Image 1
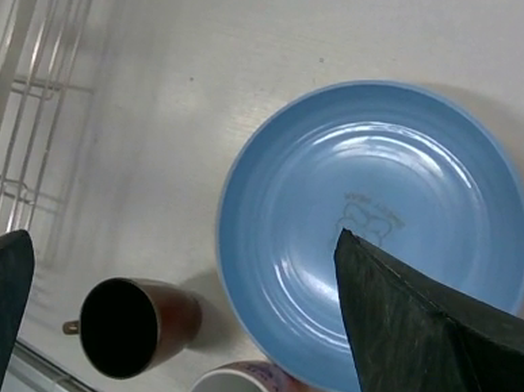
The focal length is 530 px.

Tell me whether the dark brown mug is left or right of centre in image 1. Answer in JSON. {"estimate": "left"}
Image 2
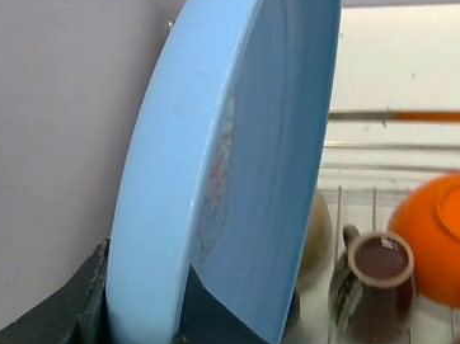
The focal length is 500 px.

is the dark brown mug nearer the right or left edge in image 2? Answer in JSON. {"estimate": "right"}
